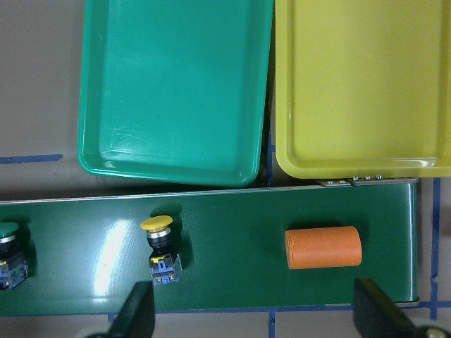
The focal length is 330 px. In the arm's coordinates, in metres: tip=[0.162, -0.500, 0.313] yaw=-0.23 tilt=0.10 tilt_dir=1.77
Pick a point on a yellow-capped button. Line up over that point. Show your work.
Yellow-capped button: pixel (153, 224)
Going straight down, the gripper lands at: (245, 211)
Offset right in the picture ≈ -0.110 m
Offset up in the picture ≈ -0.012 m
Picture right, in the arm's axes = (cos(yaw), sin(yaw)) = (cos(-0.23), sin(-0.23)) = (0.974, -0.228)
Picture up, in the arm's axes = (-sin(yaw), cos(yaw)) = (0.228, 0.974)
Move = offset right * picture right + offset up * picture up = -0.110 * (0.974, -0.228) + (-0.012) * (0.228, 0.974) = (-0.110, 0.013) m
Target = tip + move = (0.162, -0.500) + (-0.110, 0.013) = (0.052, -0.487) m
Length of the move = sqrt((-0.110)^2 + 0.013^2) = 0.111 m
Lined up before moving (within 0.02 m)? 0.111 >= 0.02, so no
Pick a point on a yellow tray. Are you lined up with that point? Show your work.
Yellow tray: pixel (362, 66)
Going straight down, the gripper lands at: (245, 211)
Offset right in the picture ≈ 0.165 m
Offset up in the picture ≈ 0.190 m
Picture right, in the arm's axes = (cos(yaw), sin(yaw)) = (cos(-0.23), sin(-0.23)) = (0.974, -0.228)
Picture up, in the arm's axes = (-sin(yaw), cos(yaw)) = (0.228, 0.974)
Move = offset right * picture right + offset up * picture up = 0.165 * (0.974, -0.228) + 0.190 * (0.228, 0.974) = (0.204, 0.147) m
Target = tip + move = (0.162, -0.500) + (0.204, 0.147) = (0.366, -0.353) m
Length of the move = sqrt(0.204^2 + 0.147^2) = 0.251 m
Lined up (within 0.02 m)? 0.251 >= 0.02, so no
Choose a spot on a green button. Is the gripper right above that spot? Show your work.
Green button: pixel (8, 228)
Going straight down, the gripper lands at: (245, 211)
Offset right in the picture ≈ -0.299 m
Offset up in the picture ≈ -0.017 m
Picture right, in the arm's axes = (cos(yaw), sin(yaw)) = (cos(-0.23), sin(-0.23)) = (0.974, -0.228)
Picture up, in the arm's axes = (-sin(yaw), cos(yaw)) = (0.228, 0.974)
Move = offset right * picture right + offset up * picture up = -0.299 * (0.974, -0.228) + (-0.017) * (0.228, 0.974) = (-0.295, 0.052) m
Target = tip + move = (0.162, -0.500) + (-0.295, 0.052) = (-0.133, -0.448) m
Length of the move = sqrt((-0.295)^2 + 0.052^2) = 0.300 m
Lined up (within 0.02 m)? 0.300 >= 0.02, so no
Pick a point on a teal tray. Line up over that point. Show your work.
Teal tray: pixel (174, 70)
Going straight down, the gripper lands at: (245, 211)
Offset right in the picture ≈ -0.097 m
Offset up in the picture ≈ 0.193 m
Picture right, in the arm's axes = (cos(yaw), sin(yaw)) = (cos(-0.23), sin(-0.23)) = (0.974, -0.228)
Picture up, in the arm's axes = (-sin(yaw), cos(yaw)) = (0.228, 0.974)
Move = offset right * picture right + offset up * picture up = -0.097 * (0.974, -0.228) + 0.193 * (0.228, 0.974) = (-0.050, 0.210) m
Target = tip + move = (0.162, -0.500) + (-0.050, 0.210) = (0.112, -0.290) m
Length of the move = sqrt((-0.050)^2 + 0.210^2) = 0.216 m
Lined up before moving (within 0.02 m)? 0.216 >= 0.02, so no
